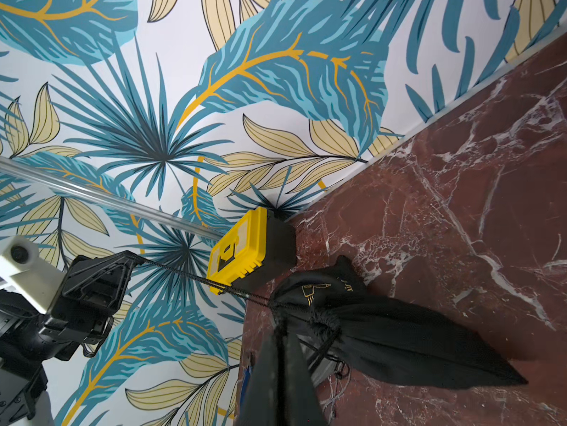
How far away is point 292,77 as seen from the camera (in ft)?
1.674

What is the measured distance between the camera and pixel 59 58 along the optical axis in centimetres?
49.2

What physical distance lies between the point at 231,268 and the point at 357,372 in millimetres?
437

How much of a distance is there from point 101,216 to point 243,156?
0.577m

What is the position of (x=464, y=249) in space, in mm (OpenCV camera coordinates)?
(305, 56, 410)

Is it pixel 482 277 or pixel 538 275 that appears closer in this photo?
pixel 538 275

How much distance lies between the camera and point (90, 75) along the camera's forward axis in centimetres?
52.0

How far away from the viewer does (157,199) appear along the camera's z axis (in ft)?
2.887

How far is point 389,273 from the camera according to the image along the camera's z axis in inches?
19.90

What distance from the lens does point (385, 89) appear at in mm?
522

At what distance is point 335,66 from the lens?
0.490 meters

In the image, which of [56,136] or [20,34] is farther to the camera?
[56,136]

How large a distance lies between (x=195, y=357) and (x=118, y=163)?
66.5 cm

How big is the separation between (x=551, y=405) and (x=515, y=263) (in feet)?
0.516

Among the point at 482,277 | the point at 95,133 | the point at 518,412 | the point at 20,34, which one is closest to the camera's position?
the point at 518,412

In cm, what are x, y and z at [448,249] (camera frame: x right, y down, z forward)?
(29.2, 6.0, 42.9)

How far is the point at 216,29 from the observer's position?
447 millimetres
